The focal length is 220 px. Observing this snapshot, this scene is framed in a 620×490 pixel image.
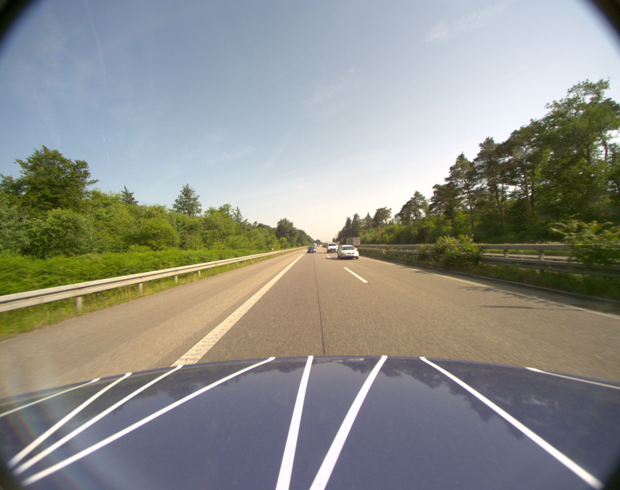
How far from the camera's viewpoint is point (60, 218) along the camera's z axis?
23732mm

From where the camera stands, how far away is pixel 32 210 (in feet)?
95.9

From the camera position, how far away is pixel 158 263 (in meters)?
9.97

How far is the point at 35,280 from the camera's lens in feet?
18.9

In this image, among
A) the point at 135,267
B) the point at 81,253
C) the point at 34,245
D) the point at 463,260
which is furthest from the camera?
the point at 81,253

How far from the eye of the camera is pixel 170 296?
7920 mm

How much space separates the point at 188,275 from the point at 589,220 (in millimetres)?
41186

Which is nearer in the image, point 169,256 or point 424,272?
point 169,256

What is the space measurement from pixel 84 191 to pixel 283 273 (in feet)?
130

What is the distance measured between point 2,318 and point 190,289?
492cm

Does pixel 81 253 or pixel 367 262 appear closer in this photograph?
pixel 367 262

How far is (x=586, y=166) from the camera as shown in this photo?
27241 millimetres

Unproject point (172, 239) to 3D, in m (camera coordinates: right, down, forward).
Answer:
(-19.02, -1.03, 29.84)

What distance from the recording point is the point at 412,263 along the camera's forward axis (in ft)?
48.2

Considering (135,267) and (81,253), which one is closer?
(135,267)

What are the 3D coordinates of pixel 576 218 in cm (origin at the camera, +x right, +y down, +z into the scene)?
(3147, -342, 2587)

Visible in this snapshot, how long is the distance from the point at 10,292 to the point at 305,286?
25.2 feet

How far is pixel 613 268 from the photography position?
18.1 ft

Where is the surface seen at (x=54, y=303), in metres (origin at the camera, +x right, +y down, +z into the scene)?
(-5.94, 1.29, 5.04)

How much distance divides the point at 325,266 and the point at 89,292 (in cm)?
1261

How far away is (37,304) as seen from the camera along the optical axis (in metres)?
4.80

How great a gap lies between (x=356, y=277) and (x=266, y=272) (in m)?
5.90

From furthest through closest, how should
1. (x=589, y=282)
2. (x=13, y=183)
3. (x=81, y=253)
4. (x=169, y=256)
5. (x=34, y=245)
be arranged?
(x=13, y=183)
(x=81, y=253)
(x=34, y=245)
(x=169, y=256)
(x=589, y=282)
